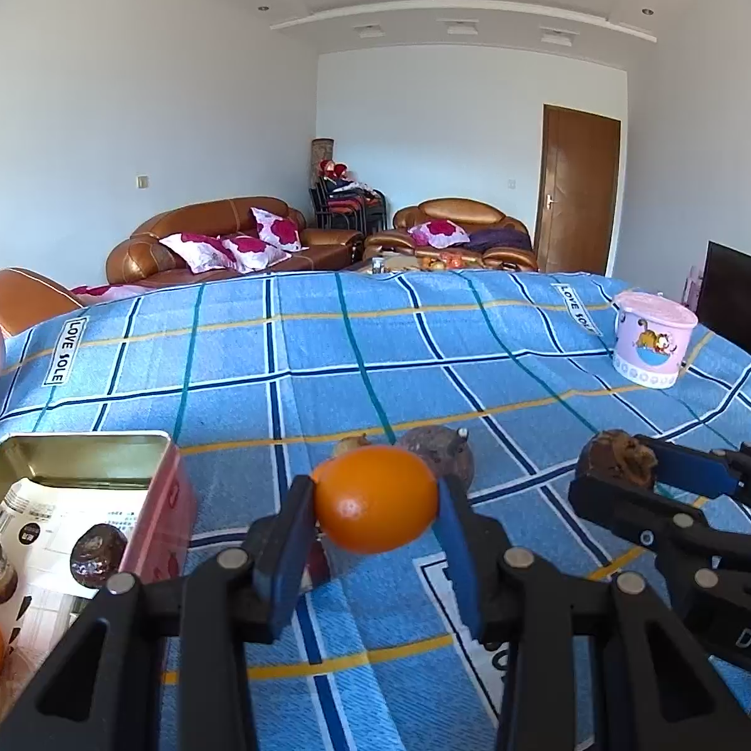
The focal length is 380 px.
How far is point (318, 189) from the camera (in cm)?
364.0
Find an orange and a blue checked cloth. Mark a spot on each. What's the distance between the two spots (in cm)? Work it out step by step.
Orange: at (374, 496), depth ≈ 10.6 cm
Blue checked cloth: at (256, 371), depth ≈ 32.0 cm
Gap in the image plane ≈ 11.2 cm
Depth gap = 32.0 − 10.6 = 21.4 cm
Total distance = √(gap in the image plane² + depth gap²) = √(11.2² + 21.4²) = 24.2 cm
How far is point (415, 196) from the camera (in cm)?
384.8
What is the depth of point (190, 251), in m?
1.98
